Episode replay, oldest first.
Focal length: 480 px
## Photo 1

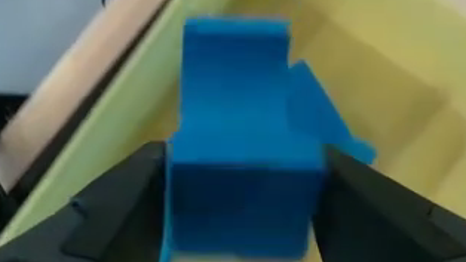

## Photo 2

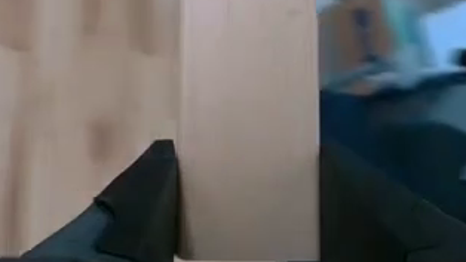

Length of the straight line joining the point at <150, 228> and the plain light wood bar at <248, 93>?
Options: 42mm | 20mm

42mm

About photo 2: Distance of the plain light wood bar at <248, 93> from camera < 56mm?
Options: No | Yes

No

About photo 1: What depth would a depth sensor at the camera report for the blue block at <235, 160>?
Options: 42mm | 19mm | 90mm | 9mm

90mm

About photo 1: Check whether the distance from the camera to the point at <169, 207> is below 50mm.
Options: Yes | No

No

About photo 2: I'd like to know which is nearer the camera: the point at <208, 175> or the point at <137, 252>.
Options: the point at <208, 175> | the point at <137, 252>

the point at <137, 252>

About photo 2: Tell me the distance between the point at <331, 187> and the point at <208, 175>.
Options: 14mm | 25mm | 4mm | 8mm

25mm

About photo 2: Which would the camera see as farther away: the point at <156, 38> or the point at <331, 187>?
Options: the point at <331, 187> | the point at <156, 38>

the point at <156, 38>

